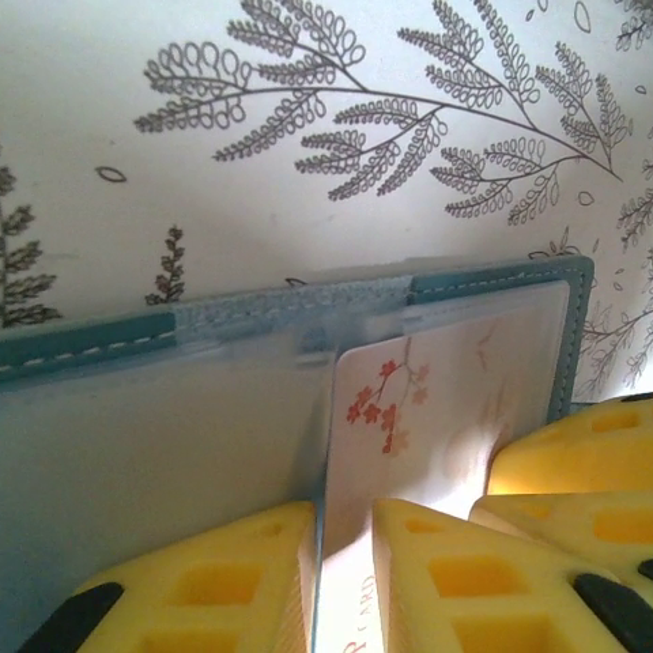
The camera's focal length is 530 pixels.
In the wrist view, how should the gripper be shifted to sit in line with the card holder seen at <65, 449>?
1.4 inches to the left and 1.1 inches up, roughly.
